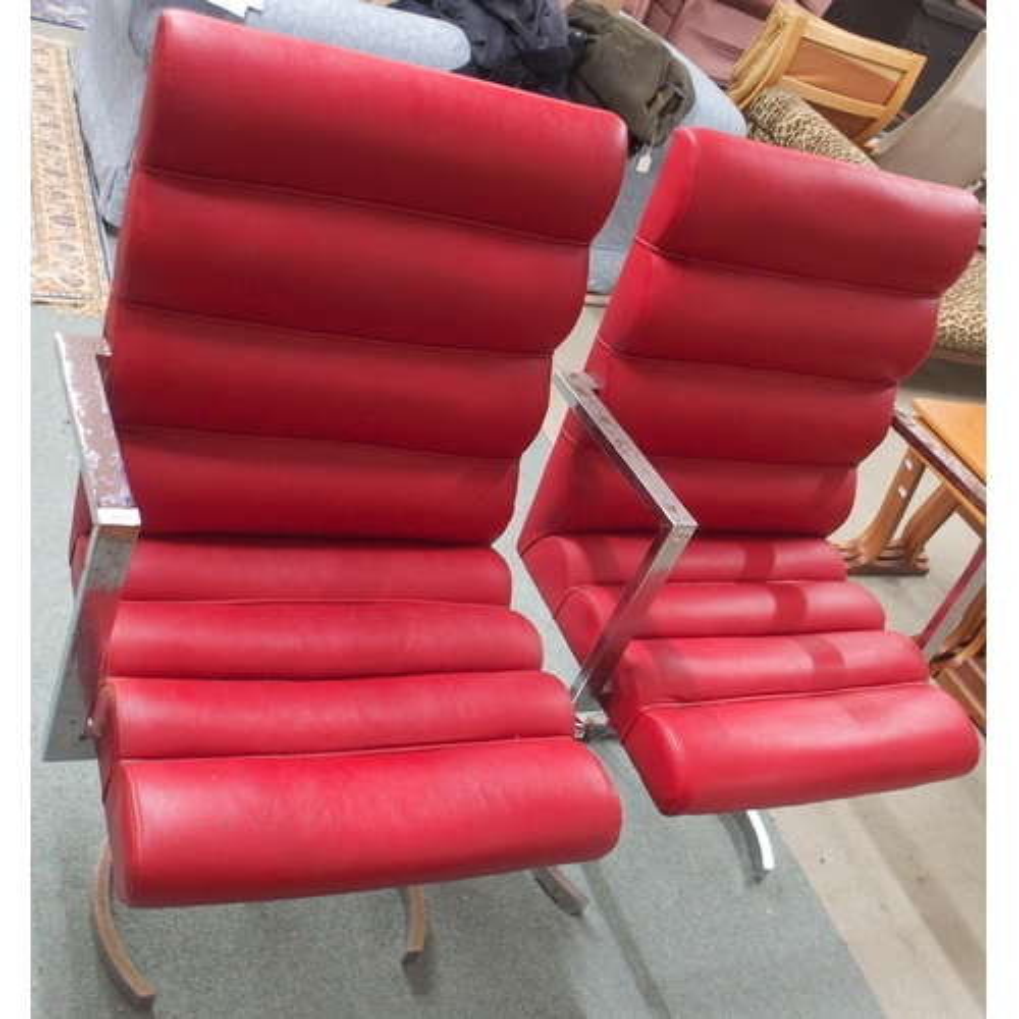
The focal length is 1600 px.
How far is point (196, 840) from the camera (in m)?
1.568
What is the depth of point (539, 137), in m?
1.849
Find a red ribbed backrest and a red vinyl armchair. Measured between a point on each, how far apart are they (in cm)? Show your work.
Red ribbed backrest: pixel (343, 288), depth ≈ 184.1 cm
Red vinyl armchair: pixel (323, 484), depth ≈ 193.6 cm
Difference across the image ≈ 22.6 cm
Depth difference = 193.6 − 184.1 = 9.5 cm
Distance = √(difference across the image² + depth difference²) = √(22.6² + 9.5²) = 24.5 cm
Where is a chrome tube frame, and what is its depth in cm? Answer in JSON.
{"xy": [100, 547], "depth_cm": 159.2}
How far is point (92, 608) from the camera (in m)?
1.628
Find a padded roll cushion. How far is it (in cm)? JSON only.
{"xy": [351, 820], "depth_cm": 164.3}
